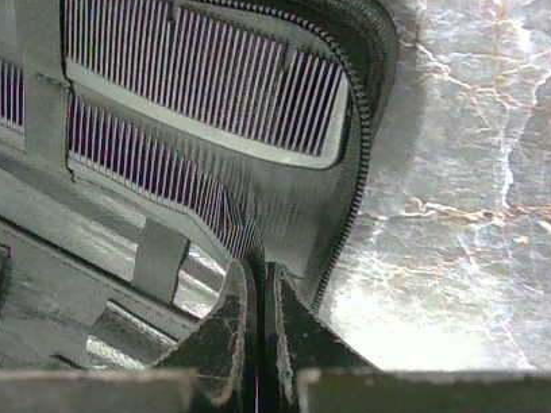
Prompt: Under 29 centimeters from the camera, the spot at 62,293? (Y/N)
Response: Y

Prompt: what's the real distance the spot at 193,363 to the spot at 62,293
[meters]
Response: about 0.147 meters

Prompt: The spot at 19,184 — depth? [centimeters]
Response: about 20.4 centimeters

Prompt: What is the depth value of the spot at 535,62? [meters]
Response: about 0.120 meters

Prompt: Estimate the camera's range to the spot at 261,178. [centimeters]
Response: about 15.6 centimeters

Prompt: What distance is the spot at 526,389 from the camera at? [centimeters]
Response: about 3.4 centimeters

